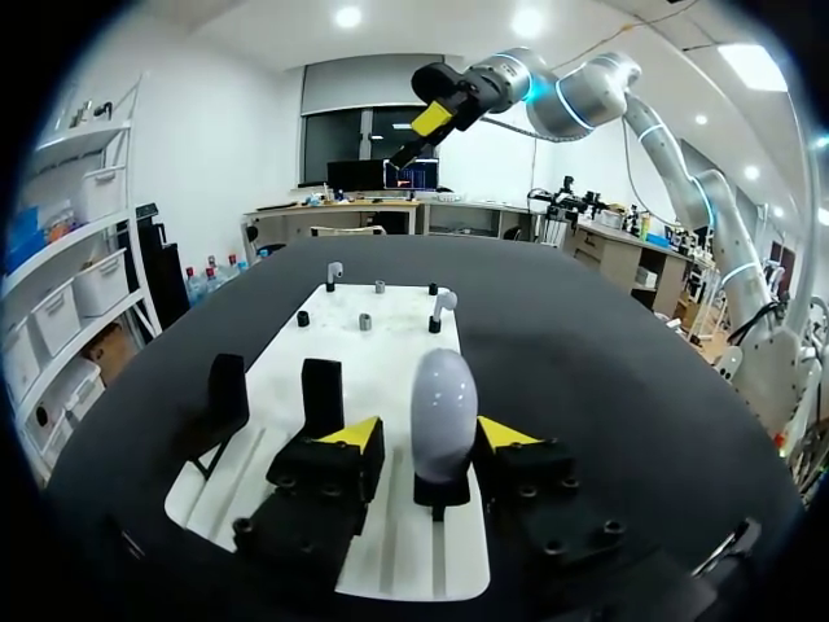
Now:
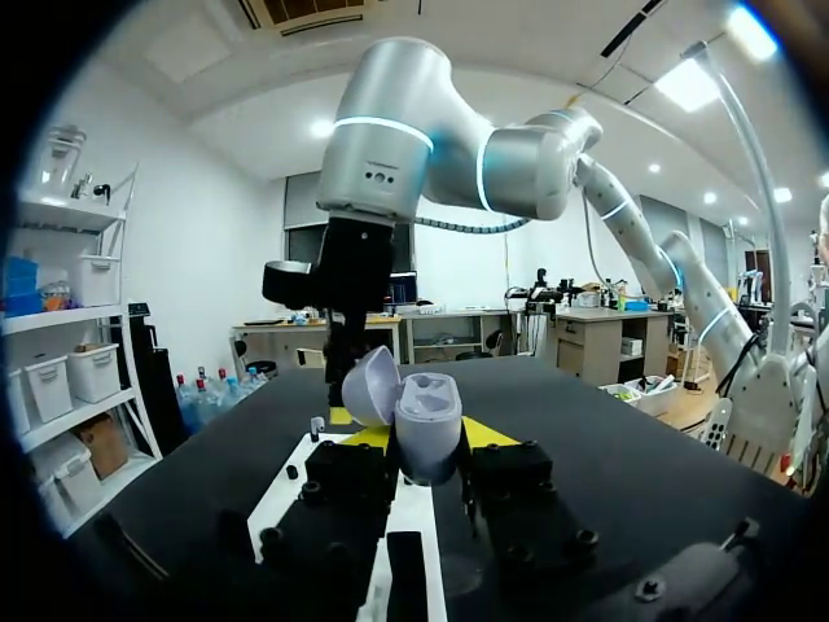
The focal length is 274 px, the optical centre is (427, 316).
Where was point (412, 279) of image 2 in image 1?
[434, 166]
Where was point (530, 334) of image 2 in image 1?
[548, 238]
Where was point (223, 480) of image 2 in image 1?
[225, 338]
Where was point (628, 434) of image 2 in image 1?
[651, 337]
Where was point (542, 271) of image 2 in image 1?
[569, 179]
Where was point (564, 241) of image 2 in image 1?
[594, 158]
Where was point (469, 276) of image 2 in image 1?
[493, 171]
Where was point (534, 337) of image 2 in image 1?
[552, 242]
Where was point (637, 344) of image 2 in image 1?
[652, 277]
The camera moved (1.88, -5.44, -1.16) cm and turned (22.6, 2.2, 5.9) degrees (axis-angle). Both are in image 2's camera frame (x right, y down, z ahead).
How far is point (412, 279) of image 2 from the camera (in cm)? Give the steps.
In image 1: (434, 166)
Lens distortion: too large to triangulate
Estimated depth ≈ 262.9 cm
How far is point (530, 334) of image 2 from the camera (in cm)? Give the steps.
In image 1: (548, 238)
Lens distortion: too large to triangulate
Estimated depth ≈ 243.9 cm
